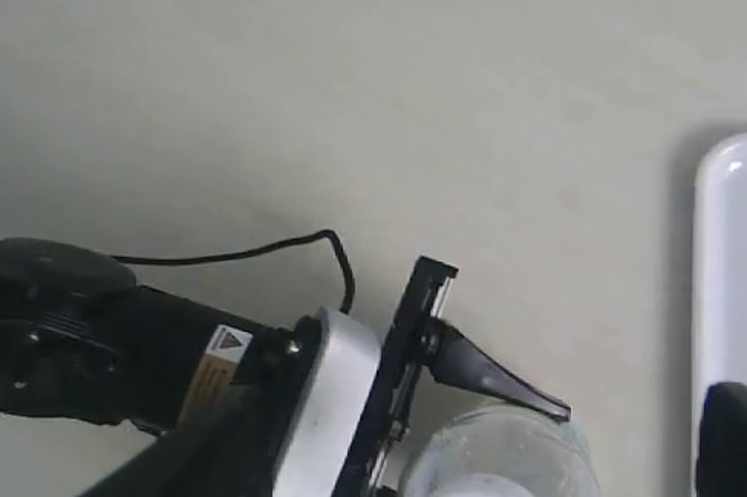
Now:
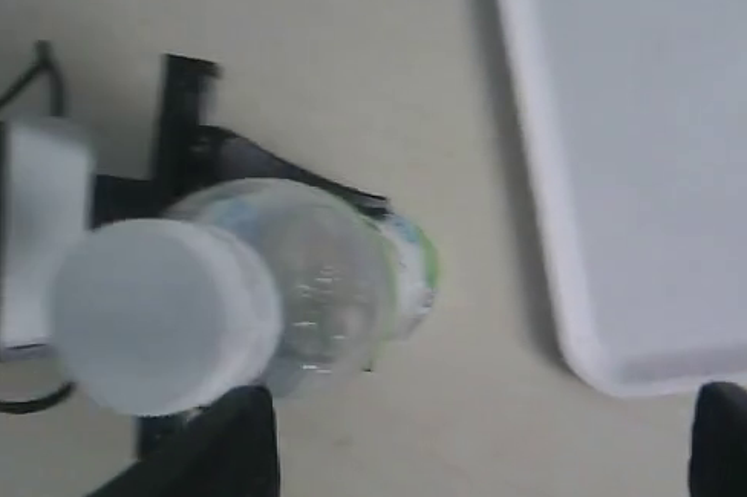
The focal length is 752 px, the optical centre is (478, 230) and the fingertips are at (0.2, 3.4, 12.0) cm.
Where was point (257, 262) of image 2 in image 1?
out of view
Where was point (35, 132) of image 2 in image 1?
[345, 336]
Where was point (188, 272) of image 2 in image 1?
out of view
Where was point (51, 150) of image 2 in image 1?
[354, 353]
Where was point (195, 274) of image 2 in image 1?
out of view
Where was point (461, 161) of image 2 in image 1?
[628, 375]
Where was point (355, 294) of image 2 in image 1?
out of view
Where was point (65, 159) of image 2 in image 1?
[364, 364]
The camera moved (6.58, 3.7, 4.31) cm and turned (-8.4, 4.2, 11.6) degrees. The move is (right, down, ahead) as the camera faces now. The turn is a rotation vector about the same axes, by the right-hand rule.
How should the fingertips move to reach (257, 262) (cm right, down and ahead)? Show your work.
Match in image 1: out of view, so can't triangulate
Estimated depth ≈ 16.0 cm
Right of the camera = (x − centre x) × depth / focal length = (257 − 478) × 16.0 / 752 = -4.7 cm
Down from the camera = (y − centre y) × depth / focal length = (262 − 230) × 16.0 / 752 = 0.7 cm
Offset = (right, down, depth) − fingertips = (-4.7, 0.7, 16.0) − (0.2, 3.4, 12.0) = (-4.9, -2.7, 4.0) cm
Is that point where the fingertips would close? no
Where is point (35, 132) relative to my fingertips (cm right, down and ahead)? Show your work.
Match in image 1: (345, 336)
Lens distortion: small
Without the rotation = (345, 336) rotated by (8.4, -4.2, -11.6) degrees = (303, 257)
Shift in x = 303 − 35 = 268 px
Pixels from centre = 303 − 478 = -175 px
Depth = (focal length × move right − pixels from centre × move ahead) / shift = (752 × 6.58 − (-175) × 4.31) / 268 = (4948.16 − (-754.25)) / 268 = 5702.41 / 268 = 21.3 cm
Right of the camera ≈ -12.4 cm
Down from the camera ≈ -2.7 cm
Offset = (right, down, depth) − fingertips = (-12.4, -2.7, 21.3) − (0.2, 3.4, 12.0) = (-12.6, -6.1, 9.3) cm
Is that point where the fingertips would close? no
